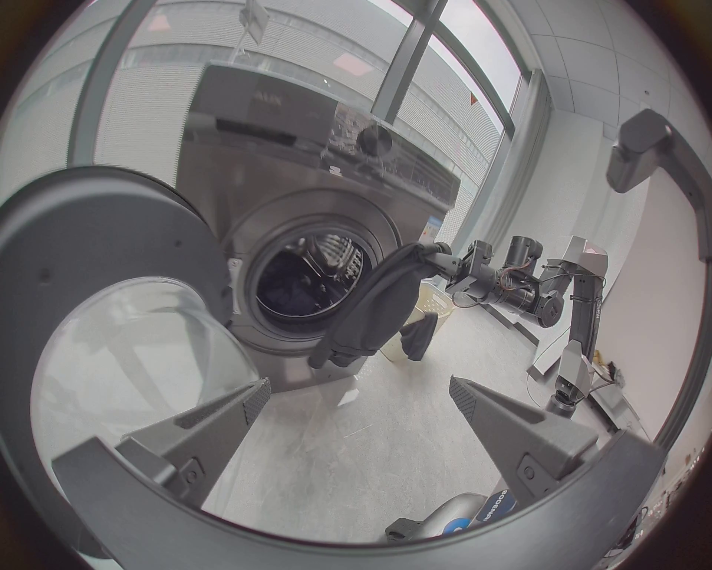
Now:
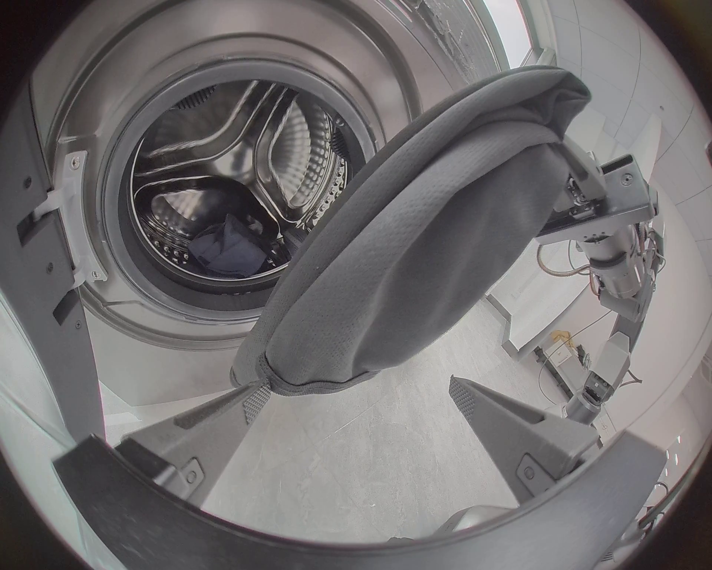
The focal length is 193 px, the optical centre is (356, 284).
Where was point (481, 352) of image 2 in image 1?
[502, 377]
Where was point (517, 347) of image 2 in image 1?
[542, 371]
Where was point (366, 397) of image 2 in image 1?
[386, 408]
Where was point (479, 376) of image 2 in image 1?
hidden
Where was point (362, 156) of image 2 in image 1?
[366, 254]
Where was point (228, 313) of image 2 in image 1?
[297, 334]
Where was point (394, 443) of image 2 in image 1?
[408, 445]
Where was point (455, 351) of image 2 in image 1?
[473, 376]
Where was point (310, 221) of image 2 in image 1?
[342, 275]
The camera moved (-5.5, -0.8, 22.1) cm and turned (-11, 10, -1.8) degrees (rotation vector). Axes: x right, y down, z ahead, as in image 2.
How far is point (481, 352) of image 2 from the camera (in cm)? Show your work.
In image 1: (502, 377)
Lens distortion: too large to triangulate
Depth ≈ 117.1 cm
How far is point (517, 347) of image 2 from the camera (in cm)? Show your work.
In image 1: (542, 371)
Lens distortion: too large to triangulate
Depth ≈ 133.1 cm
